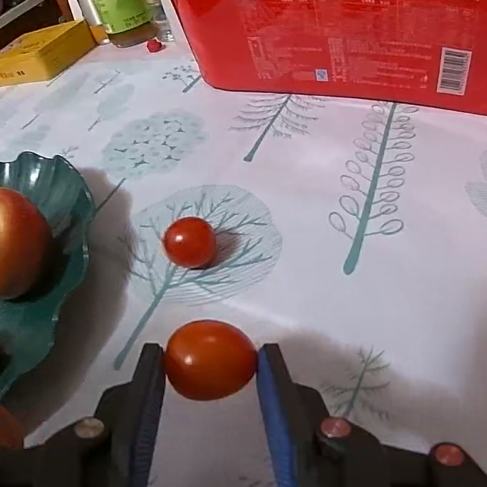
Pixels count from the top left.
Query: If y counts upward from the bottom of the image, does max(y of the red tomato seen at (x=210, y=359), y of the small cherry tomato seen at (x=189, y=239)) equal the y of the red tomato seen at (x=210, y=359)?
Result: no
Query: Does the small cherry tomato seen at (x=189, y=239) miss out on being the less distant of it and the red tomato seen at (x=210, y=359) from the lens?
Result: yes
Query: Would the red tomato seen at (x=210, y=359) lead if the small cherry tomato seen at (x=189, y=239) and the red tomato seen at (x=210, y=359) got reeled in toward the camera together?
Result: yes
